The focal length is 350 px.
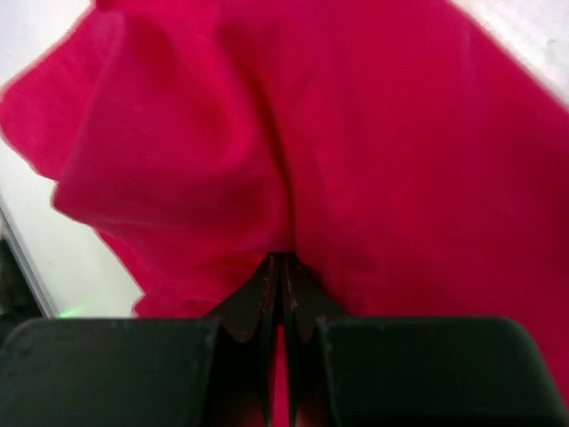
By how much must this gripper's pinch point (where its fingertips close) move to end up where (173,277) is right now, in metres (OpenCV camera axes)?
(-0.048, 0.009, 0.008)

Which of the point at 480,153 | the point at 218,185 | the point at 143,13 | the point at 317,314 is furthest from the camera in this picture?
the point at 143,13

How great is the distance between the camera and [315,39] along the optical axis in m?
0.118

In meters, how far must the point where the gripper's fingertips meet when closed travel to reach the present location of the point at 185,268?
0.042

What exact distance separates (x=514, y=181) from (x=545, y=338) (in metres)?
0.048

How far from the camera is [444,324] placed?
33mm

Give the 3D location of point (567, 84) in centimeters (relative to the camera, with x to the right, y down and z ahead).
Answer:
(7.8, -3.4, 9.4)

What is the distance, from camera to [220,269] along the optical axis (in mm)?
146

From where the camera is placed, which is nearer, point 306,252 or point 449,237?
point 449,237

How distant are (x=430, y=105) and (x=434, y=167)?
0.019 m

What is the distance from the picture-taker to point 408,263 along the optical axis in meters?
0.112

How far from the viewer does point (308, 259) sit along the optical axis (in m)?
0.129

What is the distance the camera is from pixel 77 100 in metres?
0.193

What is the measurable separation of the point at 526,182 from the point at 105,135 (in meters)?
0.137

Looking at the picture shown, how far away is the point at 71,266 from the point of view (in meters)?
0.276

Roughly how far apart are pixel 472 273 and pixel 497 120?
4.6 cm

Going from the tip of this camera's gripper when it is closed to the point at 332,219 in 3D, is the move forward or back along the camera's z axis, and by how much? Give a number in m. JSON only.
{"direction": "back", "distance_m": 0.030}

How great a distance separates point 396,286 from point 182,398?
0.098 metres

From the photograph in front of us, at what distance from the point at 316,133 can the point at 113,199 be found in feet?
0.255

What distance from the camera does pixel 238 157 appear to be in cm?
12.2

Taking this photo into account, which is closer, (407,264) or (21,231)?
(407,264)

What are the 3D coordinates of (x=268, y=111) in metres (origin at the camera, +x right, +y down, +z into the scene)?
(-0.005, -0.037, 0.128)

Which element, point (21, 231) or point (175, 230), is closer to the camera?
point (175, 230)

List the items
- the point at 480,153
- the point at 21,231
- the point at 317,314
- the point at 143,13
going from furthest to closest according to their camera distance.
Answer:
the point at 21,231 → the point at 143,13 → the point at 480,153 → the point at 317,314

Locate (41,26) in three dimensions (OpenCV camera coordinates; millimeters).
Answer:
(-175, -135, 252)

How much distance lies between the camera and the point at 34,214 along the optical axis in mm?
305

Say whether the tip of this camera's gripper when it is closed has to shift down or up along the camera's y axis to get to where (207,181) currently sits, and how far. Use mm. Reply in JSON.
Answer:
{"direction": "up", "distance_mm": 32}
